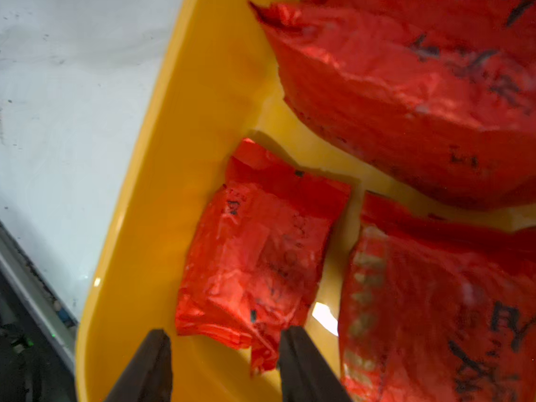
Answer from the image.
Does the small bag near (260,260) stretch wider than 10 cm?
Nope.
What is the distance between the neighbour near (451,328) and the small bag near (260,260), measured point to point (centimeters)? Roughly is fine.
7 cm.
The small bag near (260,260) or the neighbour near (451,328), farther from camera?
The small bag.
